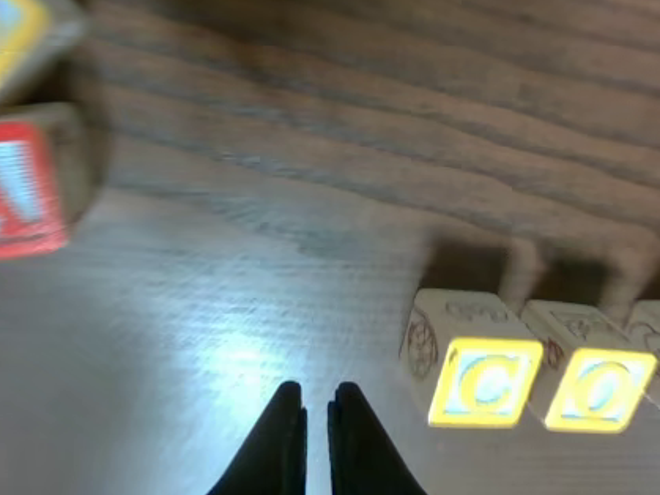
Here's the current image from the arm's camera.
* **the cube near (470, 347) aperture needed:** 4.3cm
